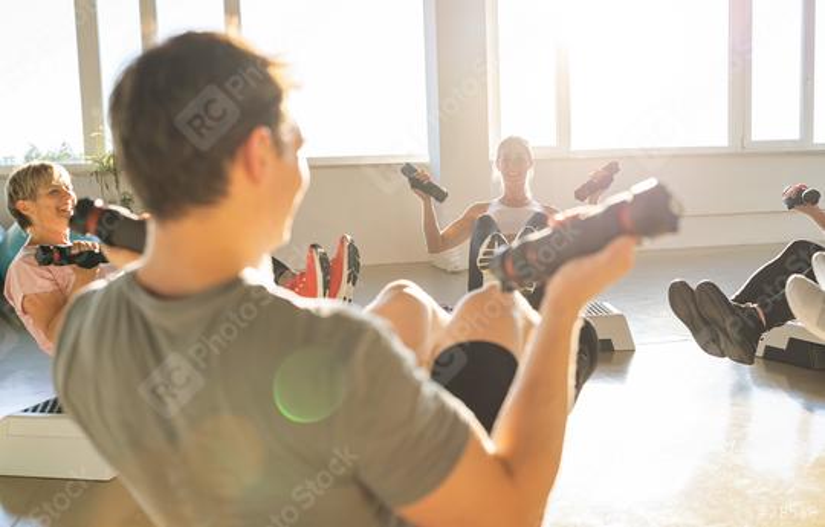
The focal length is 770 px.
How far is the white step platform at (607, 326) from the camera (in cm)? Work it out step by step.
Opposite edges: (596, 300), (625, 351)
Physical span ≈ 22.5 cm
Span in the image = √((625 − 596)² + (351 − 300)²) = 59 px
Distance = focal length × physical span ÷ span in the image = 770 × 22.5 ÷ 59 = 293.6 cm
